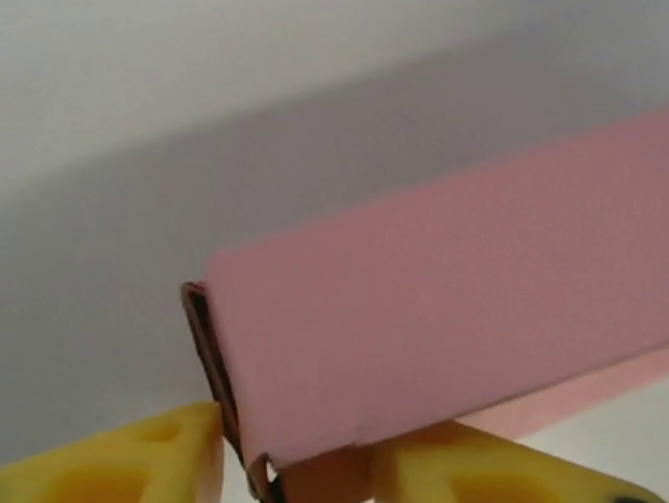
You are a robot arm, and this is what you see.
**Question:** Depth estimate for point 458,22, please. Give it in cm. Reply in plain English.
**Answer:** Estimated at 22.8 cm.

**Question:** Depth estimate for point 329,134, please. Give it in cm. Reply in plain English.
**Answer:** Estimated at 21.1 cm.

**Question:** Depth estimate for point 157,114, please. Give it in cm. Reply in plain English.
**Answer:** Estimated at 20.2 cm.

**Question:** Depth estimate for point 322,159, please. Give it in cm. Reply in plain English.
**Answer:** Estimated at 20.9 cm.

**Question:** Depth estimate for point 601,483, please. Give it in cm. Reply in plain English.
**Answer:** Estimated at 7.1 cm.

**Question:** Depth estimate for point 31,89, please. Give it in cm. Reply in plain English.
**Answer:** Estimated at 19.6 cm.

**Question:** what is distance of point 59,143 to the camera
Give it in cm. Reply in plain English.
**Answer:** It's 19.5 cm away.

